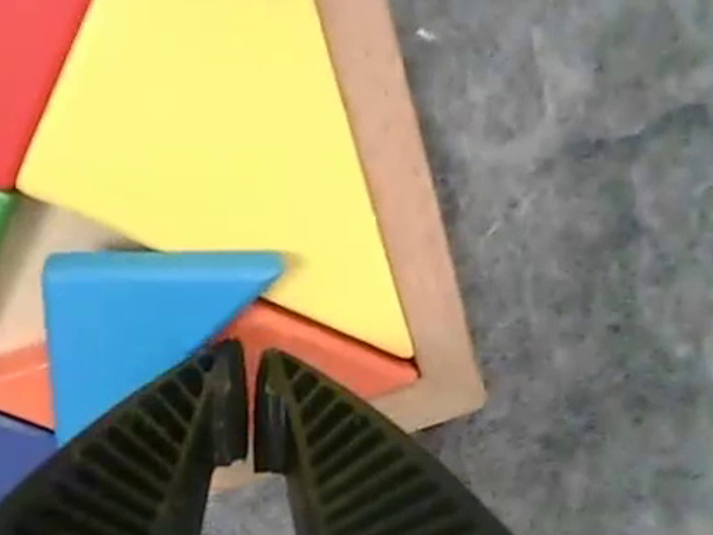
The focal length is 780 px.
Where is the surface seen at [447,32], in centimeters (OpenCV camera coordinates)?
(1.5, -3.8, 12.7)

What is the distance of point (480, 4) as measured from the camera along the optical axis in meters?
0.127

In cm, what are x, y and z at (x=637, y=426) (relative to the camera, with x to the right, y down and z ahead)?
(5.5, 3.1, 15.9)

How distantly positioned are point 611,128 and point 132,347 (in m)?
0.090

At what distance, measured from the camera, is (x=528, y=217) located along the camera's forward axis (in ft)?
0.459

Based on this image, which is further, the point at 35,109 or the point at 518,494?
the point at 518,494

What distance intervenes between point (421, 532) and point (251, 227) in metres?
0.058

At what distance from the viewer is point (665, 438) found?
161 mm

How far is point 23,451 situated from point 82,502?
0.054 metres

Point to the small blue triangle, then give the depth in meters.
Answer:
[128, 322], 0.127 meters

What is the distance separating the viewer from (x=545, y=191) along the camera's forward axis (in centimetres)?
13.9

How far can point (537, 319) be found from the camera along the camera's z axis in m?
0.147

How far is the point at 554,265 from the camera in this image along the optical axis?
144 mm

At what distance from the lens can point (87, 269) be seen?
12.4 centimetres

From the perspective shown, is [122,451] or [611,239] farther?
[611,239]

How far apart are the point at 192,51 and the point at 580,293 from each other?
0.082m

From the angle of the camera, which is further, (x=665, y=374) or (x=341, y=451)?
(x=665, y=374)

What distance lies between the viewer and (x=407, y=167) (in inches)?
5.07
